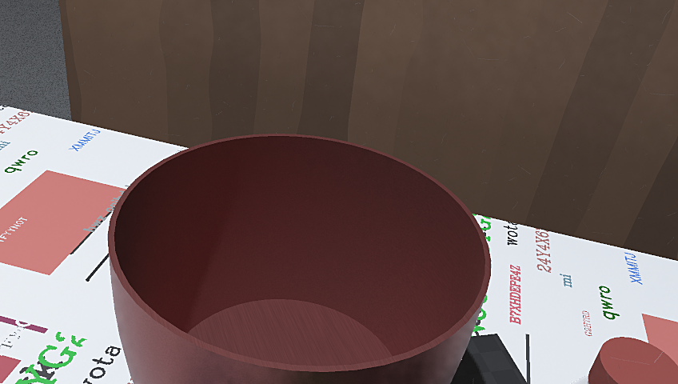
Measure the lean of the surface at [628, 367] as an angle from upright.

~90°.

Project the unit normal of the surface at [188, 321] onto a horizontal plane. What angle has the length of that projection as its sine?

~69°.

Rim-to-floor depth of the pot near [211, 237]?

~10.8cm.

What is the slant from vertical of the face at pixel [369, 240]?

~7°.

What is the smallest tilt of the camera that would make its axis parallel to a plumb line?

~57°.

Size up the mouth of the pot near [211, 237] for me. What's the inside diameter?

~16.6cm.

